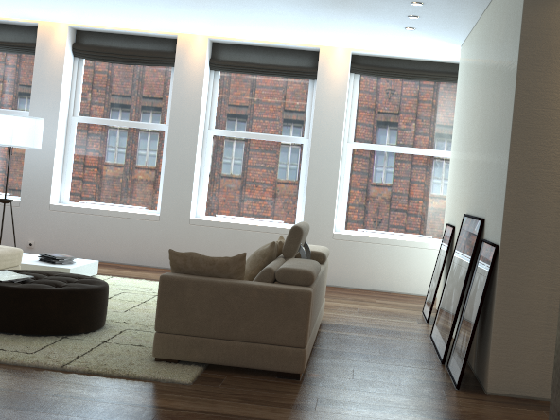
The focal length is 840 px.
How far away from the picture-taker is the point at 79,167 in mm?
11286

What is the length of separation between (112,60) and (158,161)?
147 cm

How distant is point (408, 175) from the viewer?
10840 millimetres

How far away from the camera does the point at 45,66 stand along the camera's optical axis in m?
11.0

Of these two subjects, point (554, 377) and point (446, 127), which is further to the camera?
point (446, 127)

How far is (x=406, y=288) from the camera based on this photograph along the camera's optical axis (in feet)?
34.6

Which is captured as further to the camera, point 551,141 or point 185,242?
point 185,242

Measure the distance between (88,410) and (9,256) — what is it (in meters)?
3.89

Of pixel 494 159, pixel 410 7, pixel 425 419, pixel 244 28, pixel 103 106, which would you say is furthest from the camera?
pixel 103 106

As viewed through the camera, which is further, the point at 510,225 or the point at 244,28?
the point at 244,28

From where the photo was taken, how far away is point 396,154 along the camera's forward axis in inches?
427

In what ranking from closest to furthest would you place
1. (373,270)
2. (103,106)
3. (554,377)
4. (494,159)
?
(554,377), (494,159), (373,270), (103,106)

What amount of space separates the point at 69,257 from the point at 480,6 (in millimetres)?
4849

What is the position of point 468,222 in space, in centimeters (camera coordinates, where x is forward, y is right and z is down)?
(706, 160, 11)

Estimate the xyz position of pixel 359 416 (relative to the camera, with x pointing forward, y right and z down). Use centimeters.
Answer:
(475, 45, 116)

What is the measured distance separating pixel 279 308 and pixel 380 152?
5.75 metres

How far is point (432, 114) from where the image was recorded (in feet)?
35.5

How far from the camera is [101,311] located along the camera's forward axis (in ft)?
20.9

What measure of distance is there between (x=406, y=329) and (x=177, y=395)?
11.4 ft

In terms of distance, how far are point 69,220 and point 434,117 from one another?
491 centimetres

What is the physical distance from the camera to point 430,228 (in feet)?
35.5

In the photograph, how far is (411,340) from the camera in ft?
24.1

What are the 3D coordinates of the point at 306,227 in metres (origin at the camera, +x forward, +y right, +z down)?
(6.85, 0.22, 0.14)
